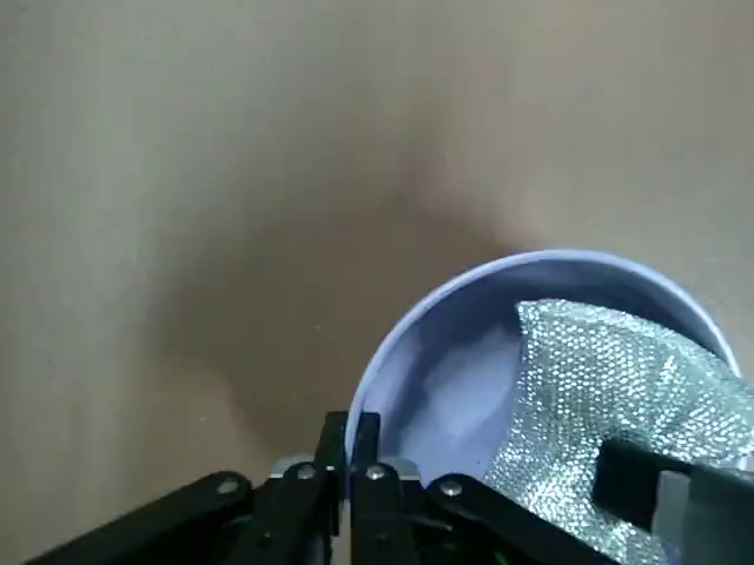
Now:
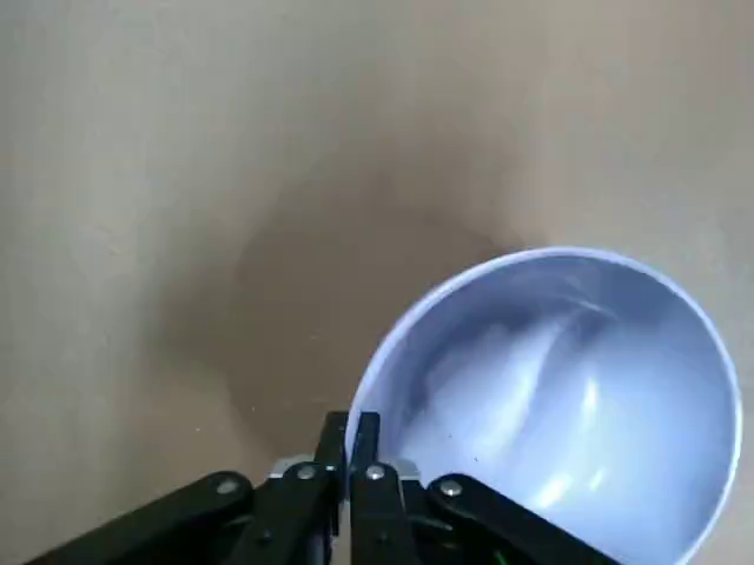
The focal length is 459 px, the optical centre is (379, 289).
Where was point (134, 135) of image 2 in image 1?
[136, 120]
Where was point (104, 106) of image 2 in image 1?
[105, 90]
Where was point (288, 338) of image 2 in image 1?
[292, 326]
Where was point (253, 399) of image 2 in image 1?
[257, 388]
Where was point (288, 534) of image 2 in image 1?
on the gripper
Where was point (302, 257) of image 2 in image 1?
[306, 243]
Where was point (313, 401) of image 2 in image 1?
[318, 390]
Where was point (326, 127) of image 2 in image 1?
[331, 112]
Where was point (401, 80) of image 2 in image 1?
[406, 63]
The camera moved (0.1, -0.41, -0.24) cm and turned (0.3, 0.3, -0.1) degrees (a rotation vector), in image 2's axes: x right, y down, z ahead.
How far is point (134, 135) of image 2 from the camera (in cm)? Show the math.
Same point in image 1: (136, 120)
Lens distortion: small
With the camera's turn undone = (136, 120) rotated by (-0.3, -0.3, 0.1) degrees = (134, 122)
Disparity in y = 122 − 135 = -13 px
Pixels from centre = 122 − 289 = -167 px
Depth = (focal length × move down − pixels from centre × move ahead) / disparity = (459 × (-0.41) − (-167) × (-0.24)) / (-13) = (-188.19 − 40.08) / (-13) = -228.27 / (-13) = 17.6 cm
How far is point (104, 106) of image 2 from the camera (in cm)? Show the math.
Same point in image 1: (105, 90)
Lens distortion: small
With the camera's turn undone = (105, 90) rotated by (-0.3, -0.3, 0.1) degrees = (103, 92)
Disparity in y = 92 − 106 = -14 px
Pixels from centre = 92 − 289 = -197 px
Depth = (focal length × move down − pixels from centre × move ahead) / disparity = (459 × (-0.41) − (-197) × (-0.24)) / (-14) = (-188.19 − 47.28) / (-14) = -235.47 / (-14) = 16.8 cm
